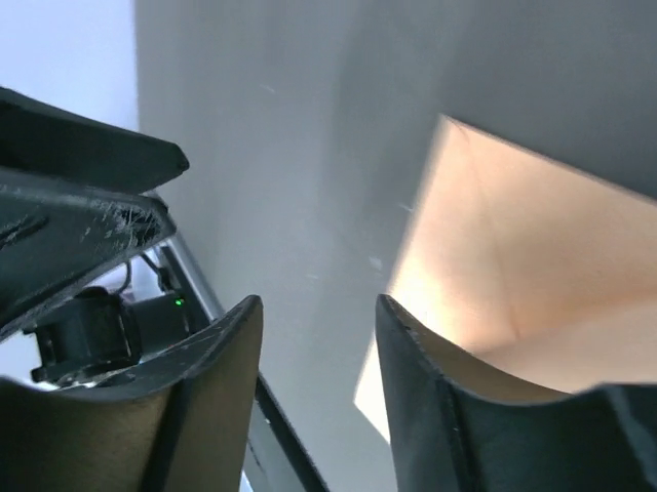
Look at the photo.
small green light pixel ... (180, 300)
